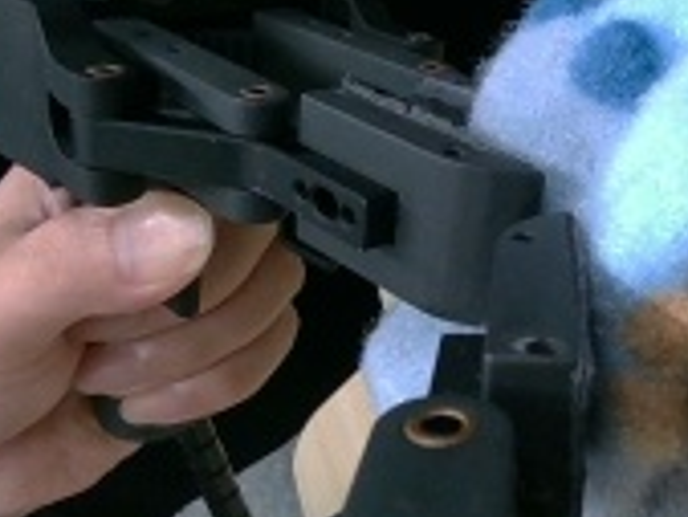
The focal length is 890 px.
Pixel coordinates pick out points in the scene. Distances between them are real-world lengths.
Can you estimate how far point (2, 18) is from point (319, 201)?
0.072 m
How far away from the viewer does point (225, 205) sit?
0.148 m
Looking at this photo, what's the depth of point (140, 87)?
0.143 m
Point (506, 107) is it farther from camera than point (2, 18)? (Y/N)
N
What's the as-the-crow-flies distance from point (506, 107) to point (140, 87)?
0.059 m
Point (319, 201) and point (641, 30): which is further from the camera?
Point (319, 201)
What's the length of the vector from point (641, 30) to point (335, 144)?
0.051 m
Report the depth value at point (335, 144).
0.132 m
